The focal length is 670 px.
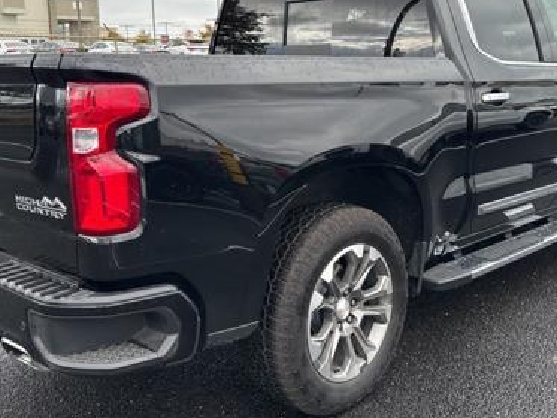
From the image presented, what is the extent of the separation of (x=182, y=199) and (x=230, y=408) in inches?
46.0

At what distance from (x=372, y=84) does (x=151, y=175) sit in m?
1.12

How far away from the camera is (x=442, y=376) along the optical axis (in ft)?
10.5

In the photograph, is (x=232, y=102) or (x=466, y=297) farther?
(x=466, y=297)

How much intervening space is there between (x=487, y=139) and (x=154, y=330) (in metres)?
2.01

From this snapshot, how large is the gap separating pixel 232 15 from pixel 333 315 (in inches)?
90.6

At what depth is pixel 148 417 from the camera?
2918 millimetres

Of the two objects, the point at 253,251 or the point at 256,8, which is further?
the point at 256,8

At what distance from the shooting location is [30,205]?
2.33 metres

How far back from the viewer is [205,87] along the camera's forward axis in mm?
2240

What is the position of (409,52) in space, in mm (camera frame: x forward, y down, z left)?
(3330, -781, -657)

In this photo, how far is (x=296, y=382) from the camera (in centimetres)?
267

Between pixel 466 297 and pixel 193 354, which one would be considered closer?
pixel 193 354

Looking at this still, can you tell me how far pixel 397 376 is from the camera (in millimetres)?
3226

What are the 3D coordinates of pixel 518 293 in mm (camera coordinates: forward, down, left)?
(4231, 524, -1502)

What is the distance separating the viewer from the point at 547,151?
3.93m

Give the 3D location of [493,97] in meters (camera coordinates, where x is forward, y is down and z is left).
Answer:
(3.39, -0.57, -1.09)

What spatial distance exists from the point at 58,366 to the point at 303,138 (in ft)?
3.78

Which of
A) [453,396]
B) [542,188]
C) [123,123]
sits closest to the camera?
[123,123]

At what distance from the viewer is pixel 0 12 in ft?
196

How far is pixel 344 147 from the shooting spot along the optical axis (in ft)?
8.72

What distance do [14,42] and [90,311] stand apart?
2900 centimetres

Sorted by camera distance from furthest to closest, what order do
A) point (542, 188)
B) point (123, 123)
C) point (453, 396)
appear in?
point (542, 188) → point (453, 396) → point (123, 123)
